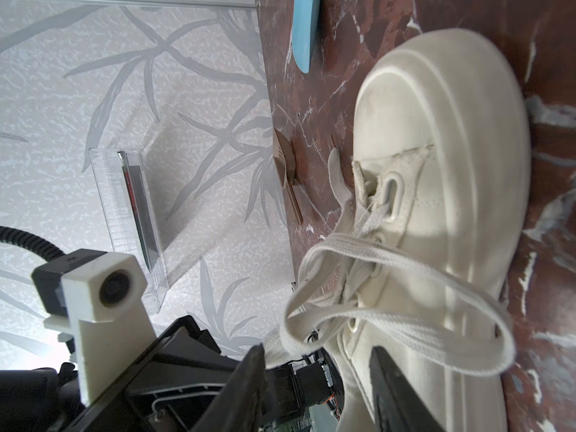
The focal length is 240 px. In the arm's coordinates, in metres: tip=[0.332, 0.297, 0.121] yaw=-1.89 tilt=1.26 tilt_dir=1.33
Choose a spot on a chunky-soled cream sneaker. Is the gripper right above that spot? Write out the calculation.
Chunky-soled cream sneaker: pixel (422, 252)
Going straight down, the gripper lands at: (426, 316)
Gap right in the picture ≈ -0.017 m
Gap up in the picture ≈ 0.019 m
Picture right, in the arm's axes = (cos(yaw), sin(yaw)) = (cos(-1.89), sin(-1.89)) = (-0.314, -0.949)
Picture up, in the arm's axes = (-sin(yaw), cos(yaw)) = (0.949, -0.314)
Move = gap right × picture right + gap up × picture up = -0.017 × (-0.314, -0.949) + 0.019 × (0.949, -0.314) = (0.023, 0.010) m
Goal = tip + move = (0.332, 0.297) + (0.023, 0.010) = (0.355, 0.307) m
Distance to move = √(0.023² + 0.010²) = 0.025 m
Lined up (within 0.02 m)? 0.025 ≥ 0.02, so no
